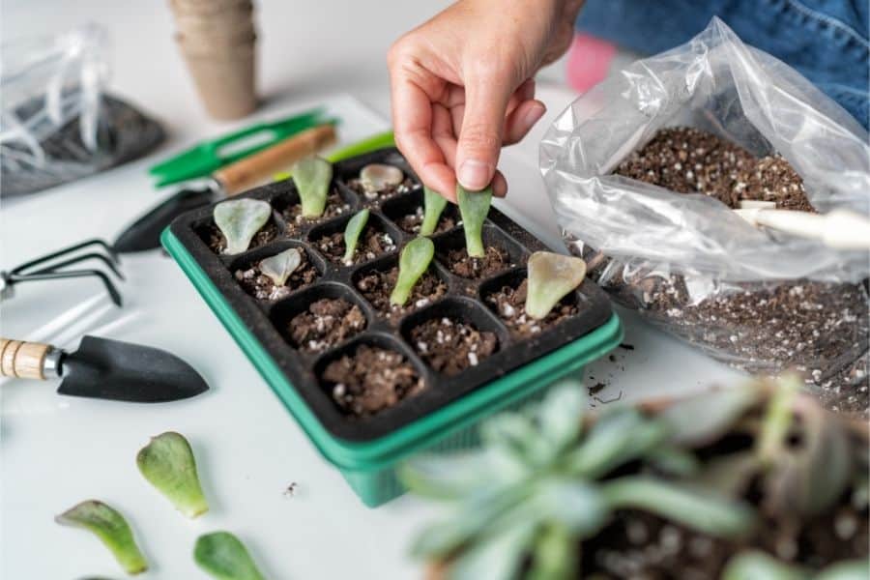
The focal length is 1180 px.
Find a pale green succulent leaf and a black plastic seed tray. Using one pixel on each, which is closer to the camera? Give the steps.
Pale green succulent leaf: at (680, 505), depth: about 42.2 cm
Black plastic seed tray: at (379, 323), depth: about 60.3 cm
Compare the depths: 42.2 < 60.3
Answer: pale green succulent leaf
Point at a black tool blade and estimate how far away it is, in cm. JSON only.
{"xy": [127, 373], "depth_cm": 63.6}
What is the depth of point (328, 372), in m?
0.58
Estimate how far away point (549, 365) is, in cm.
57.2
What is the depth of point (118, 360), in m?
0.64
